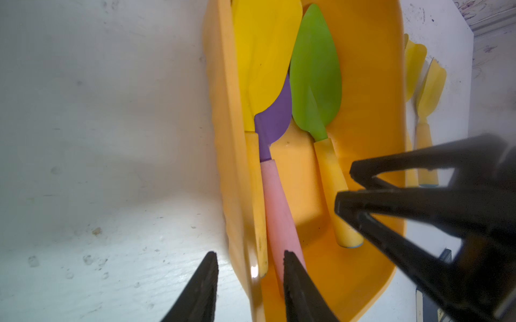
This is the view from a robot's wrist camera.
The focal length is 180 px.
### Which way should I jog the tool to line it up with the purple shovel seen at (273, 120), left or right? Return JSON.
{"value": "right"}

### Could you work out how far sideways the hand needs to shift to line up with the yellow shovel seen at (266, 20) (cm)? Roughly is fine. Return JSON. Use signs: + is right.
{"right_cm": 1}

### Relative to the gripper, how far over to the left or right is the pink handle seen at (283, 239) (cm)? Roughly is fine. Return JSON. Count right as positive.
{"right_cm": 2}

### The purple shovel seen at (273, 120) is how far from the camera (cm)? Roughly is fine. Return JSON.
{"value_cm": 16}

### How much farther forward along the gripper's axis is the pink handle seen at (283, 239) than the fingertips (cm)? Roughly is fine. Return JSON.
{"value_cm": 4}

